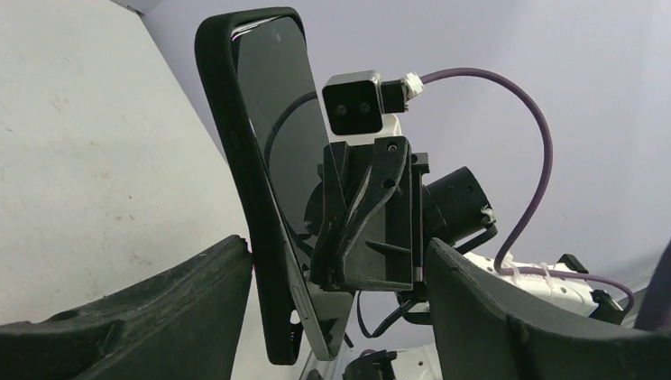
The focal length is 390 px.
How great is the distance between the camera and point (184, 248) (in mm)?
509

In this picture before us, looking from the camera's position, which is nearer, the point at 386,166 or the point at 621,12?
the point at 386,166

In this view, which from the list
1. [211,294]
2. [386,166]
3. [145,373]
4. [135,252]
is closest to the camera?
[145,373]

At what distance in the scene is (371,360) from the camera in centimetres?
51.8

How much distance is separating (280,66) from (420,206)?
152 mm

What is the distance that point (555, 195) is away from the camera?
769 millimetres

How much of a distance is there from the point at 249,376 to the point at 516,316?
48.2cm

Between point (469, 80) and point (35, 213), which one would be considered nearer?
point (35, 213)

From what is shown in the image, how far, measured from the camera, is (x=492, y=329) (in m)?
0.07

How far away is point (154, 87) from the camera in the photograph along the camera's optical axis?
2.215 feet

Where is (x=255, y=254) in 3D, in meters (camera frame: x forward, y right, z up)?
(0.144, -0.029, -0.024)

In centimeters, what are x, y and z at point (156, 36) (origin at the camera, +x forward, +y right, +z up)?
(82.5, -37.1, 31.8)

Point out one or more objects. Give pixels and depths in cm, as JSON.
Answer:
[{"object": "phone case", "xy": [239, 150], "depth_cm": 12.5}]

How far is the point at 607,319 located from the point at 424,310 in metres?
0.23

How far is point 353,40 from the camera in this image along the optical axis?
0.78 metres

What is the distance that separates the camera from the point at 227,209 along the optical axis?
673 mm

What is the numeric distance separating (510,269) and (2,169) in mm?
489

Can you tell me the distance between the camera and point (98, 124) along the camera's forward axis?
0.49m
